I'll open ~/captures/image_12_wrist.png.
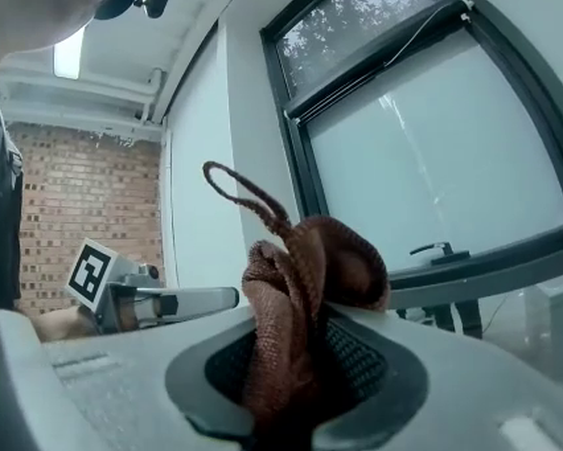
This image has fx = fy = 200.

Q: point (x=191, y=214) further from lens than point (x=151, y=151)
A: no
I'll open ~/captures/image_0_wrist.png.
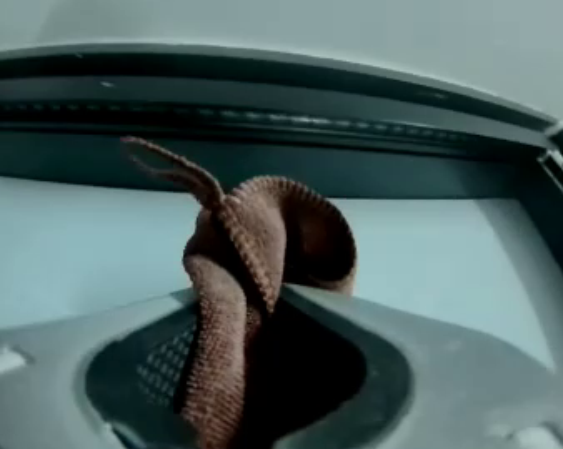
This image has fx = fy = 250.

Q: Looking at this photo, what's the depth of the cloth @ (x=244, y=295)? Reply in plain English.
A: 97 millimeters, roughly.
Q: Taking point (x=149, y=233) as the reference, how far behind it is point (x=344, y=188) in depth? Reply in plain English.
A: Just about 43 millimeters.
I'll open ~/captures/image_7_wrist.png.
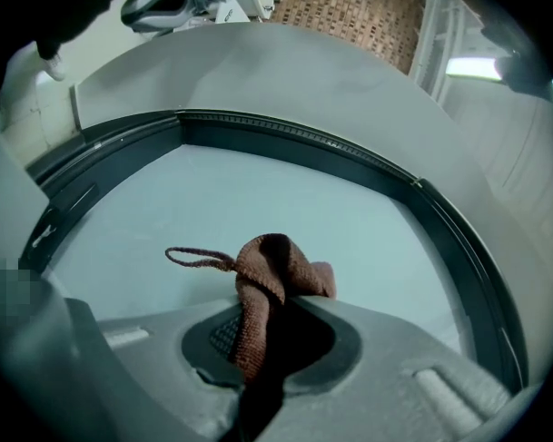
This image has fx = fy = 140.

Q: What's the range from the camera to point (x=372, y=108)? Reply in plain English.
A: Approximately 285 millimeters.
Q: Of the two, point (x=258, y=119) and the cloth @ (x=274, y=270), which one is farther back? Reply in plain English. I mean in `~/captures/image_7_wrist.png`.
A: Point (x=258, y=119) is further.
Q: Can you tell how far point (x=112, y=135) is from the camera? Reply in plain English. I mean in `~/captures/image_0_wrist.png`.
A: 142 millimeters from the camera.
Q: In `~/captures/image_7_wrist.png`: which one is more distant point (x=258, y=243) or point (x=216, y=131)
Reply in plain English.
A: Point (x=216, y=131) lies farther out.
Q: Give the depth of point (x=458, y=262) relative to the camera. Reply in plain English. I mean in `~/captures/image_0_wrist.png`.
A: I'd say 215 millimeters.
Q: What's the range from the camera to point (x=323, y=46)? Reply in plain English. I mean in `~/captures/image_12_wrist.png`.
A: Depth: 792 millimeters.
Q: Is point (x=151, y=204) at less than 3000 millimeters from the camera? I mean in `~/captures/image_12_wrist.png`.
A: yes
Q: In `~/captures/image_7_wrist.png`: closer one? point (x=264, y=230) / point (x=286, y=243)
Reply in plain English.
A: Point (x=286, y=243) sits closer.
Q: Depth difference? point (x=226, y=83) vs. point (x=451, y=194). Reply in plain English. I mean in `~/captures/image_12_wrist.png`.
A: Around 248 millimeters, I think.
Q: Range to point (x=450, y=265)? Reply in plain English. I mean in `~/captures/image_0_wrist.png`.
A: The depth is 212 millimeters.
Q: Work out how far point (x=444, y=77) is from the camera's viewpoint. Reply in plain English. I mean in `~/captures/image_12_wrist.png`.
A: Maybe 439 millimeters.
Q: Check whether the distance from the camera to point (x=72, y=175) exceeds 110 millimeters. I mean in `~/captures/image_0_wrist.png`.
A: yes
